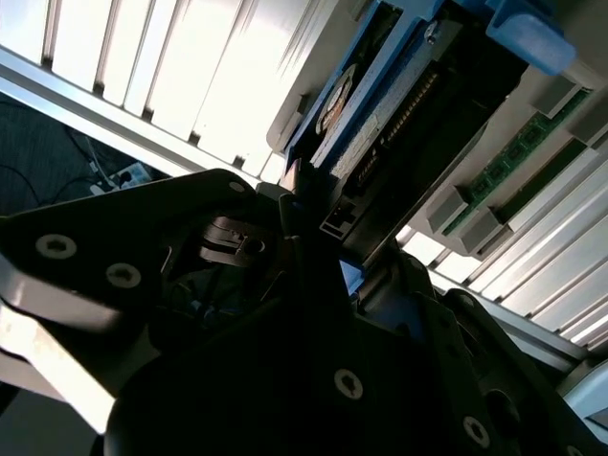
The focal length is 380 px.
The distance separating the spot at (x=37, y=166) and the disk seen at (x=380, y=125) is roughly 152.9 cm.
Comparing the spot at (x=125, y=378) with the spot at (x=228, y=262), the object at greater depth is the spot at (x=228, y=262).
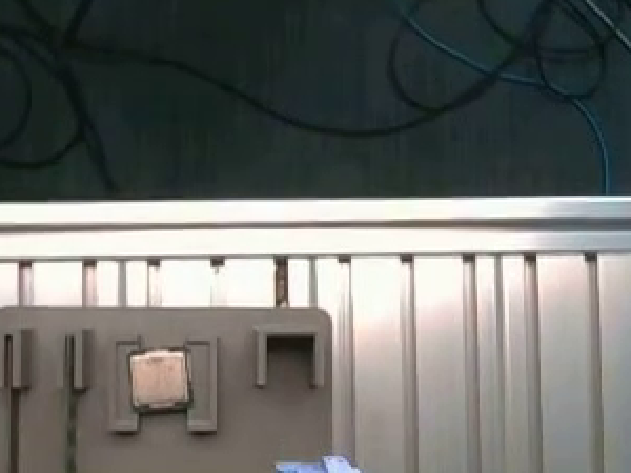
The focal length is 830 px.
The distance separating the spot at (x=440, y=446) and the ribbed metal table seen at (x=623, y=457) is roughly 11.9 cm.
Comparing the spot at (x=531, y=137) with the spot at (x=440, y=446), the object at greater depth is the spot at (x=531, y=137).
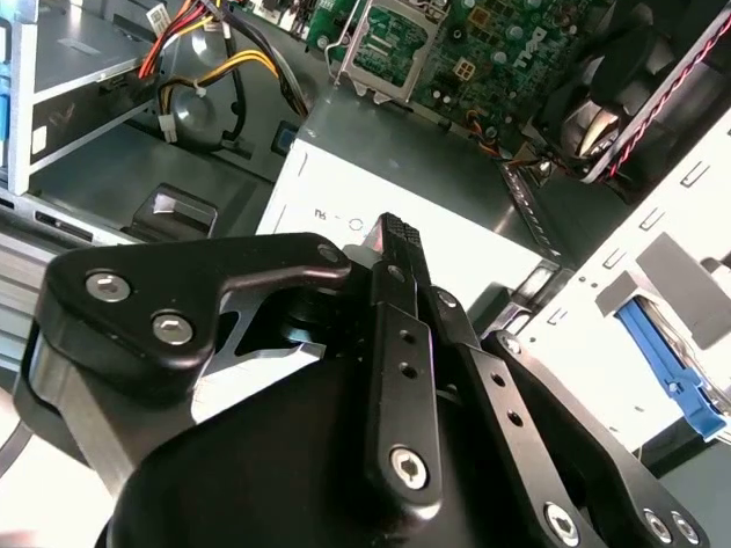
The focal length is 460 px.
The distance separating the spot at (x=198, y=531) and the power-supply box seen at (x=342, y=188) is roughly 16.7 cm.
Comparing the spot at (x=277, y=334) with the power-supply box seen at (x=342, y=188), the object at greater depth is the power-supply box seen at (x=342, y=188).
